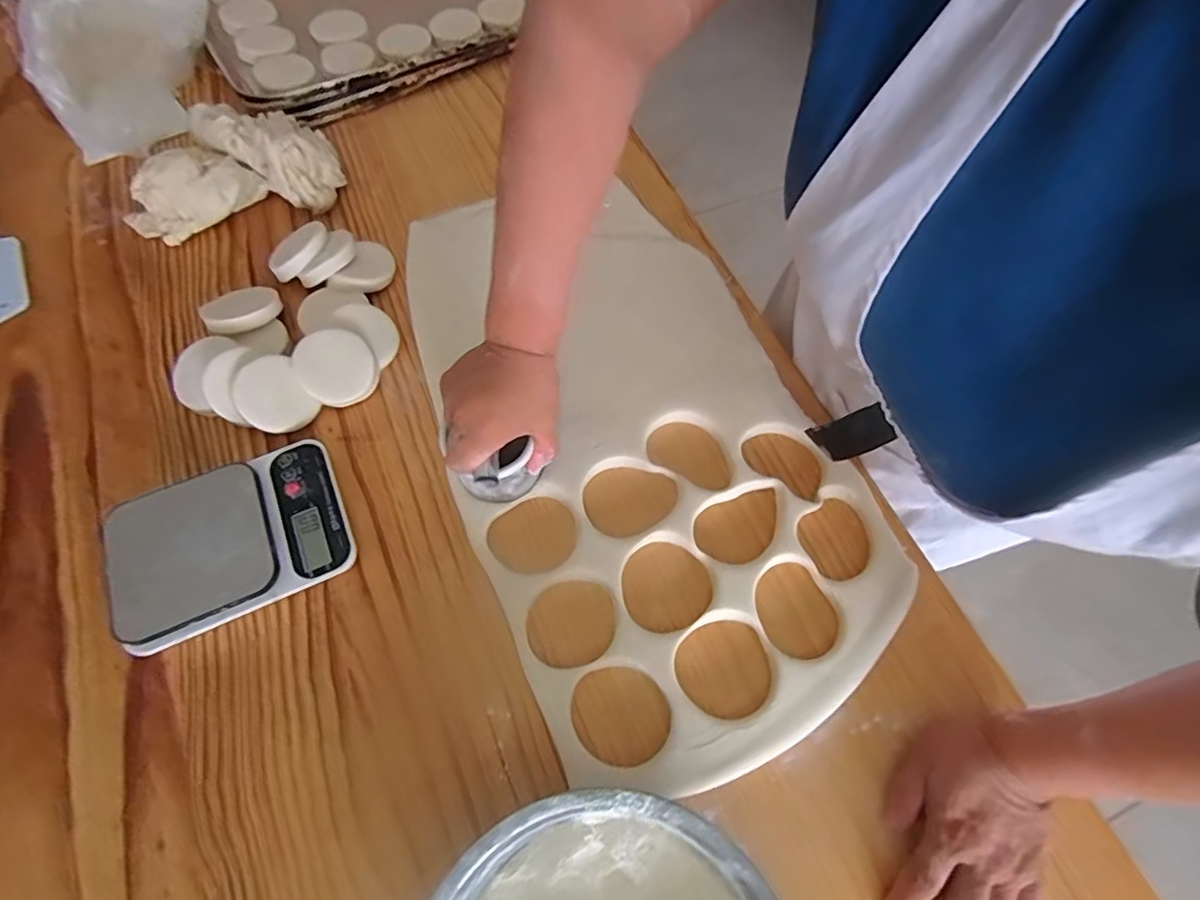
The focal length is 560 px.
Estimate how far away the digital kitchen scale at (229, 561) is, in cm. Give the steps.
Edge pixels: (106, 591), (340, 493)
True span ≈ 21.2 cm
Apparent span = √((340 - 106)² + (591 - 493)²) = 254 px
Distance from the camera = focal length × true span / apparent span = 560 × 21.2 / 254 = 46.7 cm
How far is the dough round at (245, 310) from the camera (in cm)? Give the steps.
Edge pixels: (203, 323), (280, 298)
True span ≈ 8.2 cm
Apparent span = √((280 - 203)² + (323 - 298)²) = 81 px
Distance from the camera = focal length × true span / apparent span = 560 × 8.2 / 81 = 56.7 cm
